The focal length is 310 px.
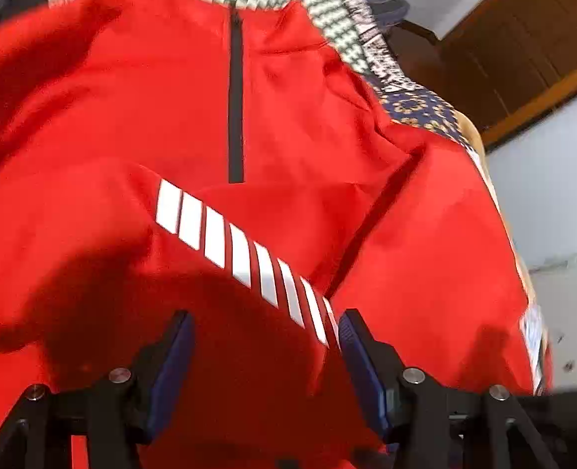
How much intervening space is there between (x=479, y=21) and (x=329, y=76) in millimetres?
1852

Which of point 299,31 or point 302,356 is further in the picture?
point 299,31

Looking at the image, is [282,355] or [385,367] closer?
[385,367]

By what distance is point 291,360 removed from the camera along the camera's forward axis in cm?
13.6

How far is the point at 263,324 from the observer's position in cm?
13.7

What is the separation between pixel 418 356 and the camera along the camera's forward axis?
16.0cm

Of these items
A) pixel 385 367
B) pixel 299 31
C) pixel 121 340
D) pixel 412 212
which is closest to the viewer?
pixel 385 367

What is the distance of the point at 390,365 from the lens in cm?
8.2

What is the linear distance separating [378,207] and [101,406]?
0.673 feet

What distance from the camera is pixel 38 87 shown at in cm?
11.4

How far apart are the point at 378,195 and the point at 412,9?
1.879m

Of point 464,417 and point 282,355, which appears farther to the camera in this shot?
point 282,355

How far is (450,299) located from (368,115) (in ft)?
0.598

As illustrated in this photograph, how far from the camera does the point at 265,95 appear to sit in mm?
213

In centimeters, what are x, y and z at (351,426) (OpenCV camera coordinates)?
(3.4, 9.7, 13.1)

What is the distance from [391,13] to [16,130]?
4.839 ft

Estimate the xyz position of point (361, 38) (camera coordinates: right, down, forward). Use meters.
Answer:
(0.115, -0.294, 0.384)

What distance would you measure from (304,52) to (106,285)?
0.784 feet

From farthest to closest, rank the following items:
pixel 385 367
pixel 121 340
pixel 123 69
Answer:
1. pixel 123 69
2. pixel 121 340
3. pixel 385 367

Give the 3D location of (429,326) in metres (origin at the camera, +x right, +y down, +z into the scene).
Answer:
(0.088, 0.056, 0.170)

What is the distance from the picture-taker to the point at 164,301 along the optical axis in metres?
0.130

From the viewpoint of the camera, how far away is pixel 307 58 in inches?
9.36

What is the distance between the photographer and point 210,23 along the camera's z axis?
0.200 metres
